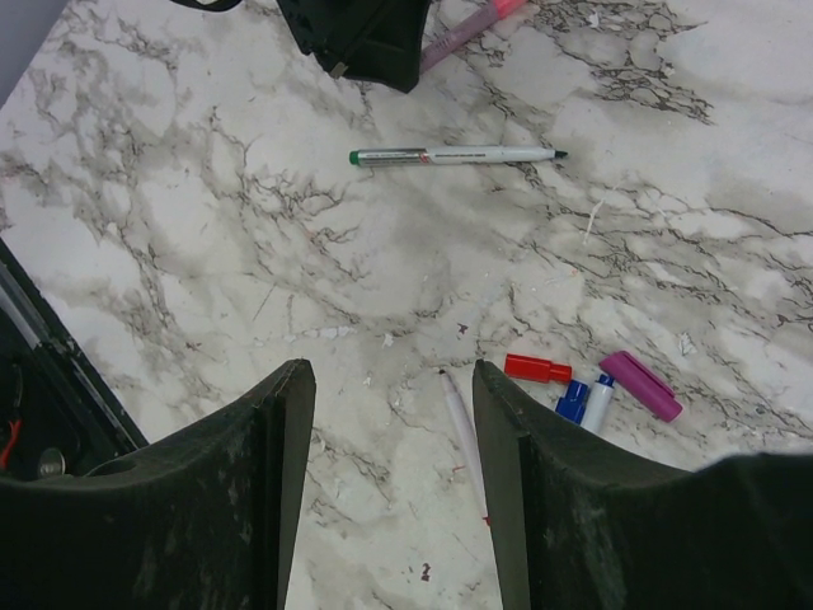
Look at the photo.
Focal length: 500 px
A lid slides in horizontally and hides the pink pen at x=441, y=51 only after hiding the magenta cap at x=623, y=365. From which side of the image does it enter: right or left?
right
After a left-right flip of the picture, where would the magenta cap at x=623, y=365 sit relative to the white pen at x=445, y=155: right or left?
left
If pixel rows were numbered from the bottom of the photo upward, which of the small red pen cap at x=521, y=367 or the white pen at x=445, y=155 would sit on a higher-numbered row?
the white pen
